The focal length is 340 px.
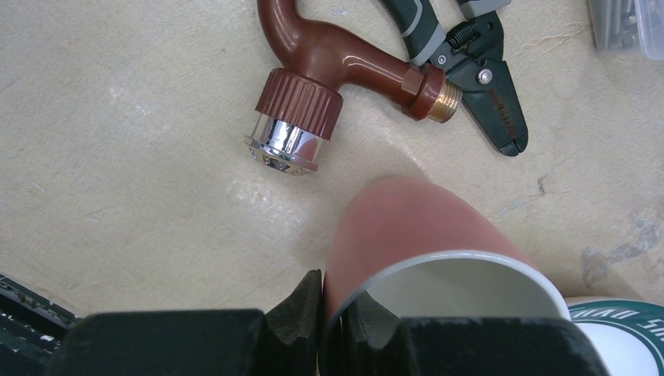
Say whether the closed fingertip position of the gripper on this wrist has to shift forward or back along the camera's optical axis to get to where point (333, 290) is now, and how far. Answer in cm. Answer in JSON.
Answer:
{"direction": "back", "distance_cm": 3.7}

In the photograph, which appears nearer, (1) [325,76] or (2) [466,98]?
(1) [325,76]

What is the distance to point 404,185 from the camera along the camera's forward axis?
0.176m

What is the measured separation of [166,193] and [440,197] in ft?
0.484

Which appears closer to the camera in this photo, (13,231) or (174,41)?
(174,41)

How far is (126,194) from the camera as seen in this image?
0.189m

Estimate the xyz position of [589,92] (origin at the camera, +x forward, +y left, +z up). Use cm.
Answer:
(19.1, -14.3, 5.7)

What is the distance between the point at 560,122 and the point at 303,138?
5.99 inches

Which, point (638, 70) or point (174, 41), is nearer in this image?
point (174, 41)

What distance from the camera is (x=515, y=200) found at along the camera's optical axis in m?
0.210

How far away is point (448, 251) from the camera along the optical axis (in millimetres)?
95

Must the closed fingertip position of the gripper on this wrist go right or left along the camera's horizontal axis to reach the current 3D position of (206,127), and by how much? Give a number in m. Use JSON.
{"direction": "left", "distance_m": 0.068}

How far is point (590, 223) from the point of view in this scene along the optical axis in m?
0.220

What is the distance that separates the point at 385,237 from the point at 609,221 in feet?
0.638

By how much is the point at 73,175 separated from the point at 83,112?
1.42 inches

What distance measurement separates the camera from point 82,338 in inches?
1.25

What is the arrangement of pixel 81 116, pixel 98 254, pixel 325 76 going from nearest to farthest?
pixel 325 76 → pixel 81 116 → pixel 98 254

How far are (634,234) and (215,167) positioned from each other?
0.273 metres

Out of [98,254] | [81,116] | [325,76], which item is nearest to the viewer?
[325,76]

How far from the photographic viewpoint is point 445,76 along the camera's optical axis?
0.162 metres

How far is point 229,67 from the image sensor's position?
0.563 ft

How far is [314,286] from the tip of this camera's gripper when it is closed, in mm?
30

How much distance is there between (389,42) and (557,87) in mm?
100

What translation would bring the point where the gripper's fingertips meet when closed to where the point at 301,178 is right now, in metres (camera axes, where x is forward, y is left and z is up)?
(0.048, 0.019, 0.044)

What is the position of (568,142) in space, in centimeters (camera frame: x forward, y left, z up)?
(20.0, -13.7, 3.0)

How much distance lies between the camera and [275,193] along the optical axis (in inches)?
7.69

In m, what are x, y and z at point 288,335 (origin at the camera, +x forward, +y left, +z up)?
(0.073, 0.011, -0.031)
